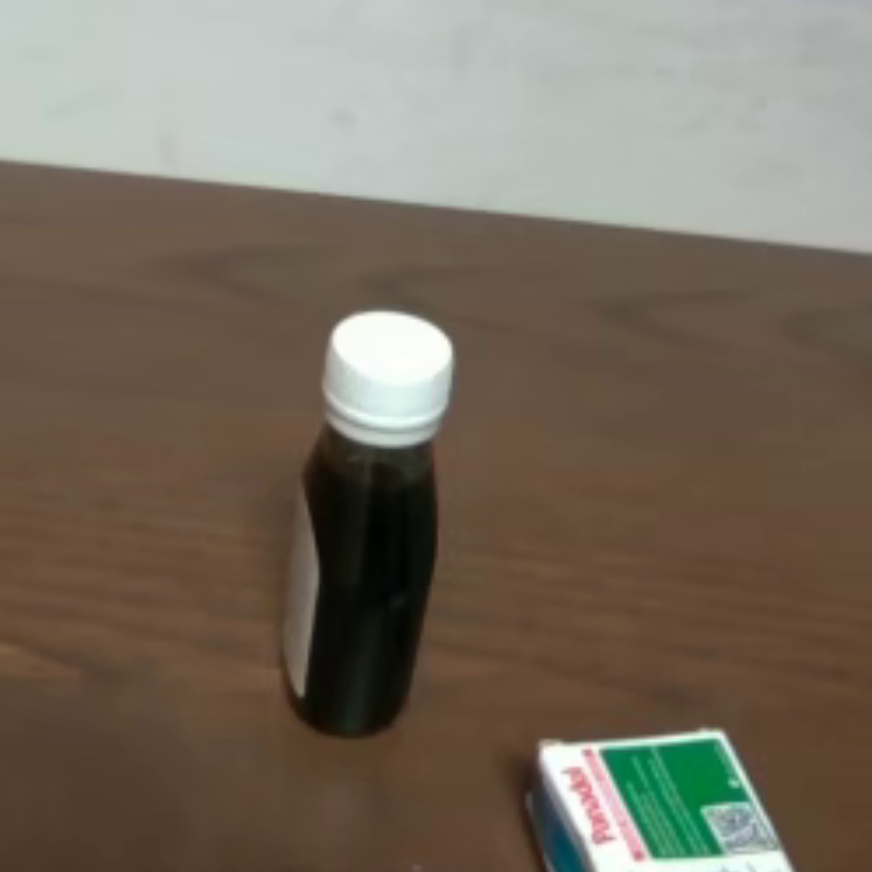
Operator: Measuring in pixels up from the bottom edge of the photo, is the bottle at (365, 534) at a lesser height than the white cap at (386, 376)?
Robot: Yes.
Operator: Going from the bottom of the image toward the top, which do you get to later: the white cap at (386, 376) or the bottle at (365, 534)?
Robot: The white cap.
